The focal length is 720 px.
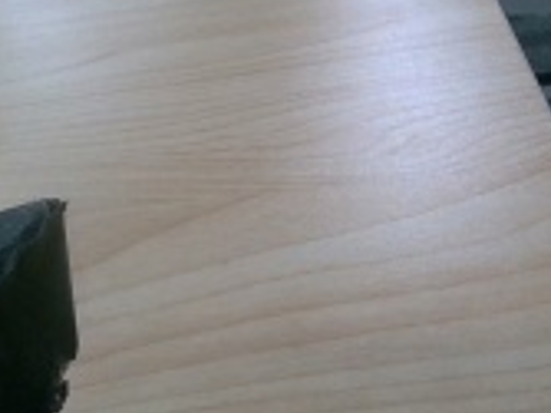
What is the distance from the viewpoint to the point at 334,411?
5.78 inches

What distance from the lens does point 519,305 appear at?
0.16m

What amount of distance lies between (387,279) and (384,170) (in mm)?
42

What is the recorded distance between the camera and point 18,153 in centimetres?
23.9

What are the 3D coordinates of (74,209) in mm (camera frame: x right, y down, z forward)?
(-58, 1, 211)

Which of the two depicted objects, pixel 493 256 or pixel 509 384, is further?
pixel 493 256

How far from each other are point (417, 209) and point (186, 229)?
0.06m

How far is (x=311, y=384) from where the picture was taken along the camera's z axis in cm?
15.3

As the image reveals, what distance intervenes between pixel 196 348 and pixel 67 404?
3.0 centimetres

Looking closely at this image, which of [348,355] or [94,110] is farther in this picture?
[94,110]

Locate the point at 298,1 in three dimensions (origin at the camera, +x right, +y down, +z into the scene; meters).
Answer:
(0.010, -0.085, 0.295)

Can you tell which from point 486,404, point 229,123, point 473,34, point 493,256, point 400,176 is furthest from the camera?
point 473,34

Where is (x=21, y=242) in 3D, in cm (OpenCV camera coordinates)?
(-2.9, 0.4, 8.3)

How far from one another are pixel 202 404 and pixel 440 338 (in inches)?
2.09

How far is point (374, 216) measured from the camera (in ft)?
0.62

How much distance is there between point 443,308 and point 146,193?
0.10 metres

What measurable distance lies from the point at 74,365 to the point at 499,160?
12.4 centimetres

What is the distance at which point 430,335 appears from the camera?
157mm

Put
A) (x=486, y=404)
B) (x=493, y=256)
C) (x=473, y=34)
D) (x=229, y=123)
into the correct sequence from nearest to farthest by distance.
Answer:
(x=486, y=404)
(x=493, y=256)
(x=229, y=123)
(x=473, y=34)

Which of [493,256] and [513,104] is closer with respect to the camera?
[493,256]

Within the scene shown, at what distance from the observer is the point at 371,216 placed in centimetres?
19.0

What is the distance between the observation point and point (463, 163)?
7.89 inches

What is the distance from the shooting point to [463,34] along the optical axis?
0.26 m
